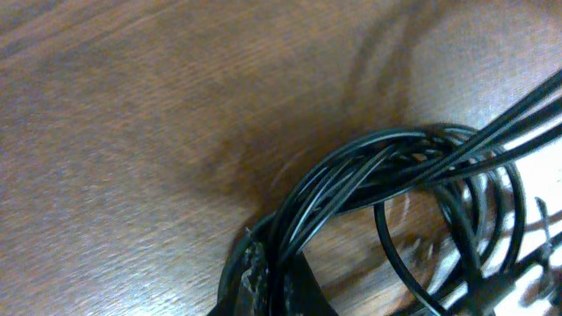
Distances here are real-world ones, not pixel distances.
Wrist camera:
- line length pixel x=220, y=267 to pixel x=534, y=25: 14.8 centimetres.
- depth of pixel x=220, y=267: 10.6 centimetres.
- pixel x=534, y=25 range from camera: 10.6 centimetres.
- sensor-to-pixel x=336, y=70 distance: 10.0 centimetres.
